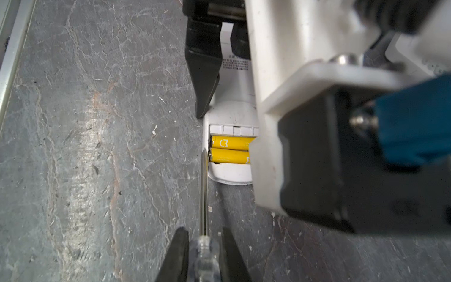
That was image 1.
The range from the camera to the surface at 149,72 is 7.0 inches.
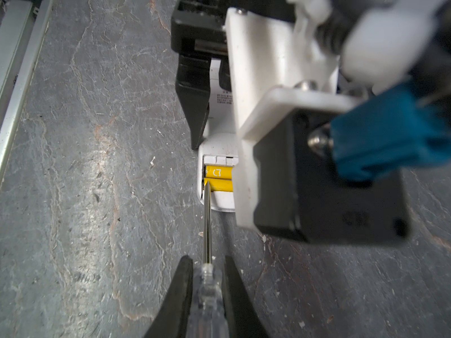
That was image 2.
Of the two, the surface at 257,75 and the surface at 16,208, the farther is the surface at 16,208.
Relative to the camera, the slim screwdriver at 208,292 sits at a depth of 2.8 inches.
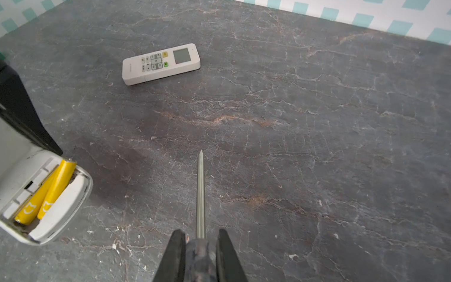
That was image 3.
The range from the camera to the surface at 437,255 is 8.1 inches.
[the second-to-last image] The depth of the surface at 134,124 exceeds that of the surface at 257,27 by 3.5 inches.
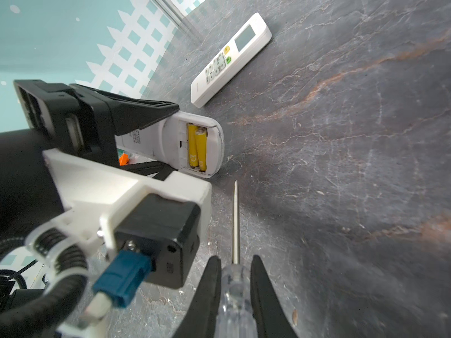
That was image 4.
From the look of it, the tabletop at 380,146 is 4.1 inches from the camera.
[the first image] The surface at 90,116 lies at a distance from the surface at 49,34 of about 3.5 inches.
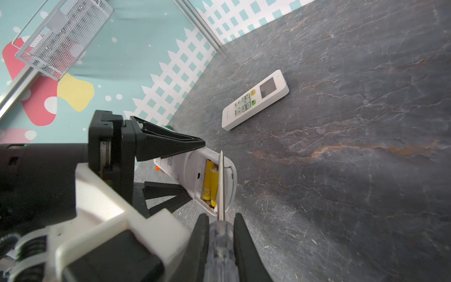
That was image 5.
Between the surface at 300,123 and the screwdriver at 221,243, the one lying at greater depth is the surface at 300,123.
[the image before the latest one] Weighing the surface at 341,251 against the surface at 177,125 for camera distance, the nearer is the surface at 341,251.
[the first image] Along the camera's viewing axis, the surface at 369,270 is 7.2 inches out.
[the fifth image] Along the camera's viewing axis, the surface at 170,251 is 2.8 inches out.
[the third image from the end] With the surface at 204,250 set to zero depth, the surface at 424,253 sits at 5.0 inches.
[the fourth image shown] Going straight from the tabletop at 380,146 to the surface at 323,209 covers 1.9 inches.
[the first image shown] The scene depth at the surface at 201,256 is 3.0 inches.
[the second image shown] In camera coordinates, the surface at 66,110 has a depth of 6.4 inches.
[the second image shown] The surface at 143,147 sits 6.7 inches from the camera.
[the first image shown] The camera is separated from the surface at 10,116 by 5.5 inches.
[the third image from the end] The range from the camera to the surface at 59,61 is 14.1 inches.
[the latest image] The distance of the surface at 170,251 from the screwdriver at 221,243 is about 0.9 inches.
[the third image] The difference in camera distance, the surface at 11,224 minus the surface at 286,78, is -7.8 inches.
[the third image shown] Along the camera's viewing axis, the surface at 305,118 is 11.2 inches out.
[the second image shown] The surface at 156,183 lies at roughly 6.4 inches from the camera.
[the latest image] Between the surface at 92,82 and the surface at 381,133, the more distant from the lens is the surface at 92,82.
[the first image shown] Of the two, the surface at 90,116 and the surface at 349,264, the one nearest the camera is the surface at 90,116.
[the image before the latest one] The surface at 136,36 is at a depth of 25.0 inches.
